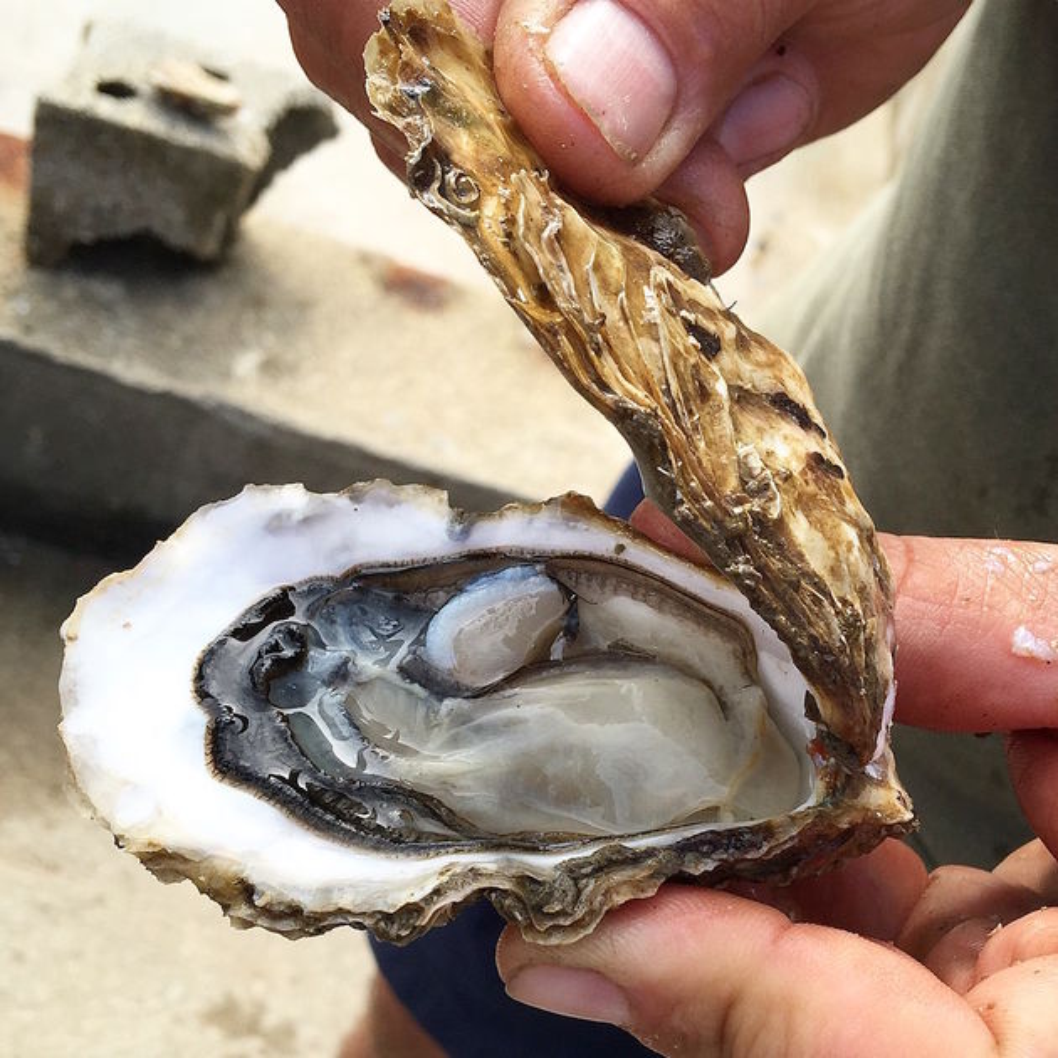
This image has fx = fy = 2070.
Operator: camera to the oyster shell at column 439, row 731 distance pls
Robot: 25.4 cm
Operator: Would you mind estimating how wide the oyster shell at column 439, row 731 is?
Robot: 4.9 cm
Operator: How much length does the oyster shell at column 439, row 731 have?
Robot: 9.8 cm
